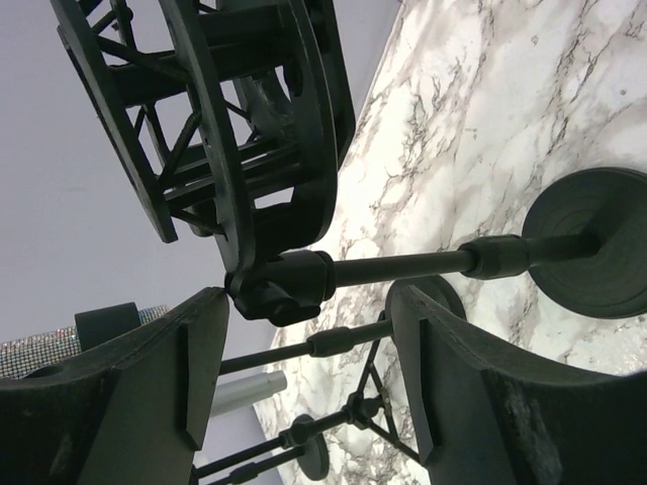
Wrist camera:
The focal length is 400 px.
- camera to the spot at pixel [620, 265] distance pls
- From the viewpoint of this photo, the spot at pixel [620, 265] is 26.8 centimeters away.
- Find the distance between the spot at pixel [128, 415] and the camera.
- The spot at pixel [128, 415] lies at roughly 7.5 centimeters from the camera.
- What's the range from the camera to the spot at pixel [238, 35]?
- The estimated depth of the spot at pixel [238, 35] from the camera is 10.3 centimeters.
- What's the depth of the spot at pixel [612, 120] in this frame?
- In this image, the depth of the spot at pixel [612, 120] is roughly 27.8 centimeters.
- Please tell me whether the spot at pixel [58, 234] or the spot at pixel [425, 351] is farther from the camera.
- For the spot at pixel [58, 234] versus the spot at pixel [425, 351], the deeper object is the spot at pixel [58, 234].
